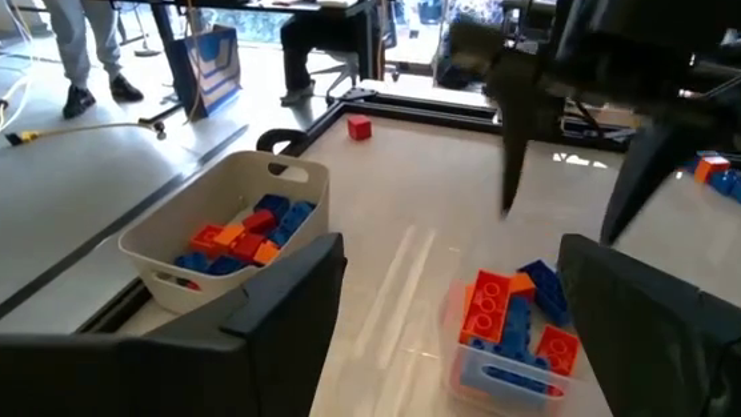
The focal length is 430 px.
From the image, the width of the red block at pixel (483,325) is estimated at three centimetres.
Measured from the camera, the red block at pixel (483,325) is thirty-six centimetres away.
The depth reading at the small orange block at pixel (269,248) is forty-five centimetres.
